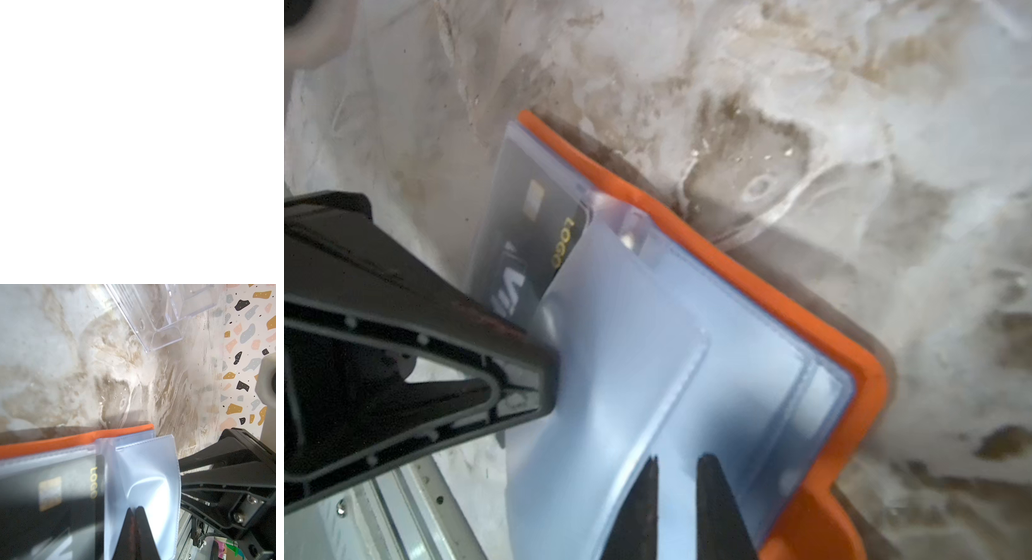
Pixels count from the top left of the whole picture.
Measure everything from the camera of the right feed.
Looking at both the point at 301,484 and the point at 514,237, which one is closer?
the point at 301,484

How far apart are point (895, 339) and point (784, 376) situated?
23 mm

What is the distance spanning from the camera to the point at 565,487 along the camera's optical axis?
120mm

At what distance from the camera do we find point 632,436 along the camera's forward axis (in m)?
0.11

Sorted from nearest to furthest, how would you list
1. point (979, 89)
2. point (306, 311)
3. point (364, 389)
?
point (979, 89) < point (306, 311) < point (364, 389)

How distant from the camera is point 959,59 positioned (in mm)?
74

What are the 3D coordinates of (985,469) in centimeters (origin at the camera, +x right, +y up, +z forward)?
(6.0, -3.2, 7.8)

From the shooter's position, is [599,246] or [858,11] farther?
[599,246]

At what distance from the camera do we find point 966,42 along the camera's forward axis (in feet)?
0.24

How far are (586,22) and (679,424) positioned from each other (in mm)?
120

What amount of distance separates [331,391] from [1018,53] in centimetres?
17.4

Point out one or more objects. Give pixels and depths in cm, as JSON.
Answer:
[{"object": "black card", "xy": [532, 229], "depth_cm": 14.0}]

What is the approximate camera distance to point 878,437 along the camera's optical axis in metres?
0.09

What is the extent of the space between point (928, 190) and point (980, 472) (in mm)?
50

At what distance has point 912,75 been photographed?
3.09 inches

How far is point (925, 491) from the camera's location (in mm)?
84

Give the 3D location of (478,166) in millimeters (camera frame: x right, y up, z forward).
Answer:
(-76, 46, 182)

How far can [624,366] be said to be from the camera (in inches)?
4.23
